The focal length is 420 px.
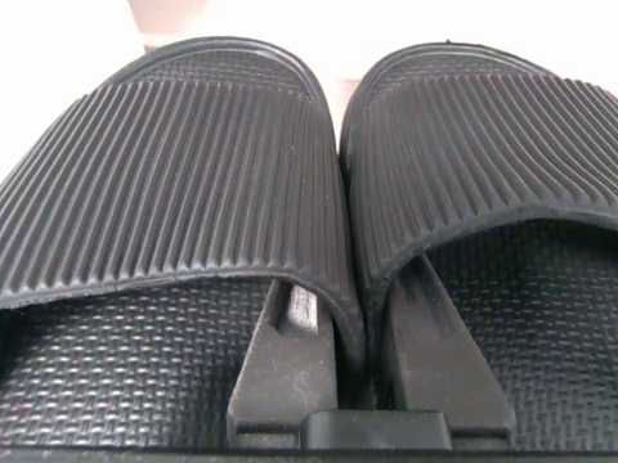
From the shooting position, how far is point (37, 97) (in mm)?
280

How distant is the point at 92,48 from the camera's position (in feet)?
0.804

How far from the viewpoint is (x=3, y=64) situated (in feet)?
0.844

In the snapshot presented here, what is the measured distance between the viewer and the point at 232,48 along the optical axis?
0.452 ft

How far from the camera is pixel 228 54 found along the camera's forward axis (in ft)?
0.447

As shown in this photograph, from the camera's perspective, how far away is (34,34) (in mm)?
237

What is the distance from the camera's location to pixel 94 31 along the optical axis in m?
0.236
